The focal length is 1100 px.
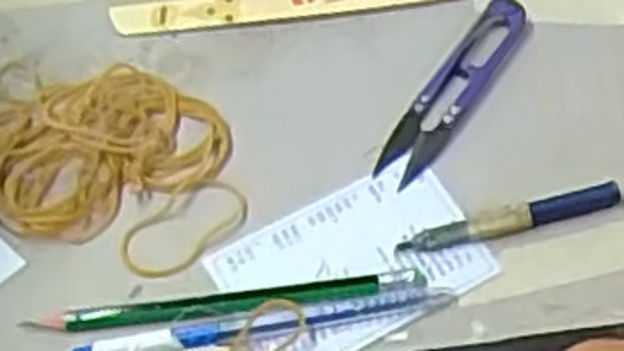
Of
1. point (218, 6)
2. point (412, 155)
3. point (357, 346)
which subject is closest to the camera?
point (357, 346)

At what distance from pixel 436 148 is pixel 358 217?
4.3 centimetres

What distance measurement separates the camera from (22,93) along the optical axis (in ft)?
1.566

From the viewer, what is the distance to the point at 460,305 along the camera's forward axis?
403mm

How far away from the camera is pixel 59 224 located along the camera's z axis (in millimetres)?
433

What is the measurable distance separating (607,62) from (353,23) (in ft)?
0.364

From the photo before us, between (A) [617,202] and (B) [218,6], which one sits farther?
(B) [218,6]

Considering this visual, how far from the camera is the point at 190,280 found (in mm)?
421

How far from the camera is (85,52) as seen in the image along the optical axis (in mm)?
487

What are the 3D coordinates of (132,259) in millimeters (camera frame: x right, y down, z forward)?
(-69, 32, 427)

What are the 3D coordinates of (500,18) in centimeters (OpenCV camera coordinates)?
(8.2, -6.8, 47.1)

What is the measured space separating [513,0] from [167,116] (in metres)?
0.158

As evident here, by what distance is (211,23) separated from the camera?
1.600ft

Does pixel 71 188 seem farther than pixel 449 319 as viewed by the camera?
Yes

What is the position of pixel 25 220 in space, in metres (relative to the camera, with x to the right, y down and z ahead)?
(-0.110, 0.017, 0.433)

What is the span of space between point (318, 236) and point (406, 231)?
0.113 feet

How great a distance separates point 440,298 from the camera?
0.403 metres

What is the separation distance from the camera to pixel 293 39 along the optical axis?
18.97 inches

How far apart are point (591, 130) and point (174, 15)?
189mm

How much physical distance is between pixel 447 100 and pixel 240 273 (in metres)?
0.114

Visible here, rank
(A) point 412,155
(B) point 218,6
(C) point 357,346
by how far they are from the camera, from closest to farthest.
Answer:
(C) point 357,346
(A) point 412,155
(B) point 218,6

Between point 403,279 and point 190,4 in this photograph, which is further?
point 190,4

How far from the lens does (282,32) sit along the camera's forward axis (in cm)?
48.3
